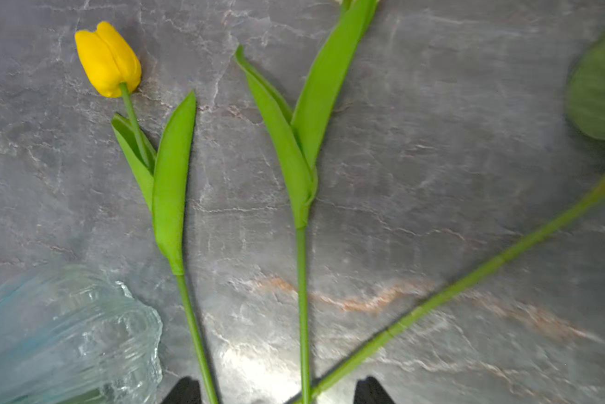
[INFO] the yellow tulip near (108, 59) width: 3 cm.
[INFO] the yellow tulip near (108, 59) depth estimate: 20 cm.
